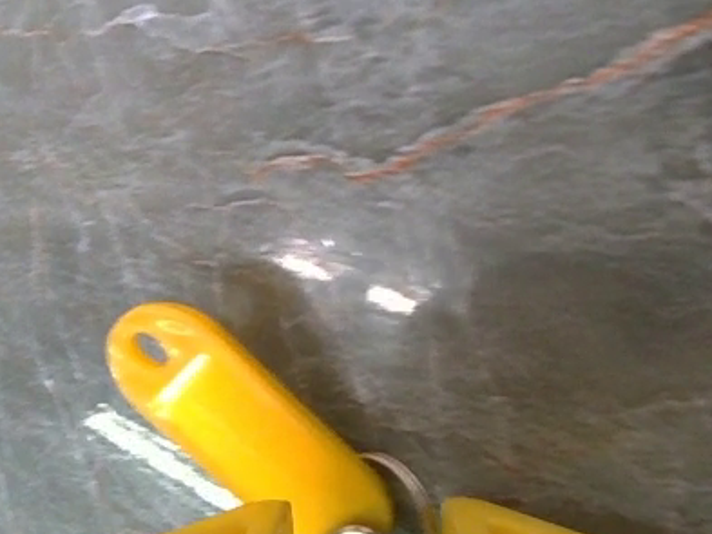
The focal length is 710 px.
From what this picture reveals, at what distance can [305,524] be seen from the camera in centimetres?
9.8

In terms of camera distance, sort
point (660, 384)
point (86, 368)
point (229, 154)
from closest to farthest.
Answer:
point (660, 384) < point (229, 154) < point (86, 368)

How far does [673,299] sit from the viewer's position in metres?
0.073

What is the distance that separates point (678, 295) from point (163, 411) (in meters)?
0.068

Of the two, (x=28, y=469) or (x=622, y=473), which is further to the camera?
(x=28, y=469)

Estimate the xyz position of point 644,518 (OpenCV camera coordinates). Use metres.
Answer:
(0.033, 0.029, 0.080)

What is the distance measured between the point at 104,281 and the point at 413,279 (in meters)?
0.057

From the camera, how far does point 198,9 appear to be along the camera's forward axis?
94 mm

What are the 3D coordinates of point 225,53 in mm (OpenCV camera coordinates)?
(-17, -28, 94)

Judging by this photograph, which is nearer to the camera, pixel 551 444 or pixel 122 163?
pixel 551 444

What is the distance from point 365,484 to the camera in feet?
0.316

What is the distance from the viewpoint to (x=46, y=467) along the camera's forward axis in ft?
0.459

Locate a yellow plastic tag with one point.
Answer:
[238,417]

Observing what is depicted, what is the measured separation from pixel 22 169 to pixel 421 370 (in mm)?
78

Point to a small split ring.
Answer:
[401,493]

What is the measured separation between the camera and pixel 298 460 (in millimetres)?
96

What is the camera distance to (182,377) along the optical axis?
9.7 cm

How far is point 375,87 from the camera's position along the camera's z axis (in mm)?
84

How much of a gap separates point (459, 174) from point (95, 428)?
8.5cm
